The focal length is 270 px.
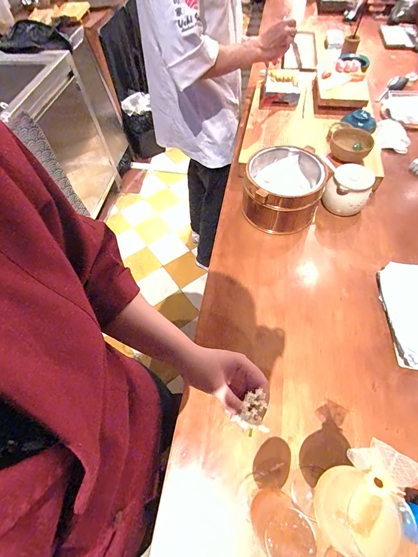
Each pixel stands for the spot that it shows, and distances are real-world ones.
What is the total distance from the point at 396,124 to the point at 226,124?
22.36 inches

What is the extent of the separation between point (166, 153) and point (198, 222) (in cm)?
98.1

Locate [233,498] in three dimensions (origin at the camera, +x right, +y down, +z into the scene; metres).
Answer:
(0.040, 0.354, 0.440)

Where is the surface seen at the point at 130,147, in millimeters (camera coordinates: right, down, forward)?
(-627, -1053, 2198)

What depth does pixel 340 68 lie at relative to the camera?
1001mm

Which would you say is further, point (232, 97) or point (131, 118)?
point (131, 118)

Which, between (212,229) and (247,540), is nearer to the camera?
(247,540)

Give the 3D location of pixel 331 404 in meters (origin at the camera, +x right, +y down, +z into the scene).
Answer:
(0.223, 0.230, 0.502)

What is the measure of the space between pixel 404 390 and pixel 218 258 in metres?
0.464

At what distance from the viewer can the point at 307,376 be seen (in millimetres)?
527

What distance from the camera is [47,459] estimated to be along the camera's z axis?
17.6 centimetres

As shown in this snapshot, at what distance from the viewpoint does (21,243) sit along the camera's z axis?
0.217m

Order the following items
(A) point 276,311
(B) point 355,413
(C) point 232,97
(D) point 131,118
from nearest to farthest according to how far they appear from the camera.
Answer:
(B) point 355,413 → (A) point 276,311 → (C) point 232,97 → (D) point 131,118

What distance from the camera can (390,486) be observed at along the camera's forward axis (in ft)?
0.860

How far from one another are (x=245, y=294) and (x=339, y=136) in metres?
0.551

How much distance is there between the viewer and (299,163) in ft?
2.315

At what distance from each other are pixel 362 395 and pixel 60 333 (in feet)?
1.720

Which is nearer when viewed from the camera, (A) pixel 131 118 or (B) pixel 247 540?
(B) pixel 247 540

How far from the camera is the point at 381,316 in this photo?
58.2cm

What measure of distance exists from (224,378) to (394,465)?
0.185 meters

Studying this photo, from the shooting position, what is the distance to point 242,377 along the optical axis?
33.8 centimetres

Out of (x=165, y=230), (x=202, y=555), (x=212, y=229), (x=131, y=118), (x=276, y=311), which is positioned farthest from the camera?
(x=131, y=118)

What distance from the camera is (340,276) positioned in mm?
640
